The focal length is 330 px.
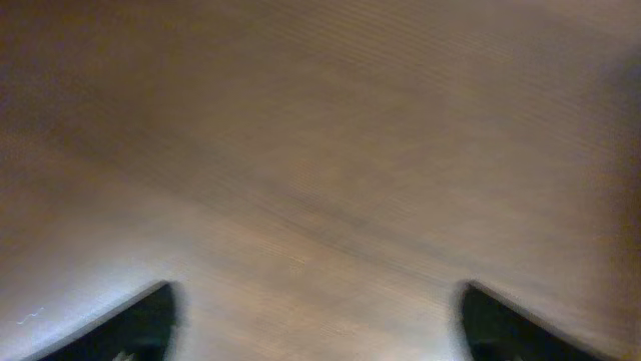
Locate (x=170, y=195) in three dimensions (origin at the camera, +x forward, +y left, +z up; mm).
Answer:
(293, 136, -12)

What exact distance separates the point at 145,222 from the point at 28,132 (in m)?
0.134

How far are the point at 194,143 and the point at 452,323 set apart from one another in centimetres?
28.5

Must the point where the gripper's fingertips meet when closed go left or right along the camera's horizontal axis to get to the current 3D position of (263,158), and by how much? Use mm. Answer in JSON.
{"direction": "left", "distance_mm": 51}

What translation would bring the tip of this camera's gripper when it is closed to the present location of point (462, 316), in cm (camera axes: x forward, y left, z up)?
(-0.1, -4.2, -0.5)

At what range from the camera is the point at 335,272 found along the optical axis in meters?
0.294

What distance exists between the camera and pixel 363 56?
0.969 ft

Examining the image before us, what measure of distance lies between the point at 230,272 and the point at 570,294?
31.2 cm

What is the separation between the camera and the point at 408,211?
0.295 m

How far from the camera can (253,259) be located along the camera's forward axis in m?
0.294

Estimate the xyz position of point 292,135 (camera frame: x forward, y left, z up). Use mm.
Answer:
(294, 26, 41)

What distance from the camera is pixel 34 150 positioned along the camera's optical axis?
0.959 feet

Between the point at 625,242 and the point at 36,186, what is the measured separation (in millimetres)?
542

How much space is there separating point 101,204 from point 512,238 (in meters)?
0.376

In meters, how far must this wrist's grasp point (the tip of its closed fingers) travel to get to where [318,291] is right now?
0.209

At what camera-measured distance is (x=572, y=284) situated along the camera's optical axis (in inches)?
11.67

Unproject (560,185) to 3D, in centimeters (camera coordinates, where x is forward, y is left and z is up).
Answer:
(29.7, -22.0, -0.3)

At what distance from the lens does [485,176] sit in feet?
0.971

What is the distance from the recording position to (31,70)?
0.959 feet

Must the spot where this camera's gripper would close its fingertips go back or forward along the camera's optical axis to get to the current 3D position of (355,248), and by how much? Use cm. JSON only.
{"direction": "forward", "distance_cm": 19.9}

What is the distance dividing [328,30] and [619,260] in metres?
0.341

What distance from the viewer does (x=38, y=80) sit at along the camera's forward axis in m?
0.292
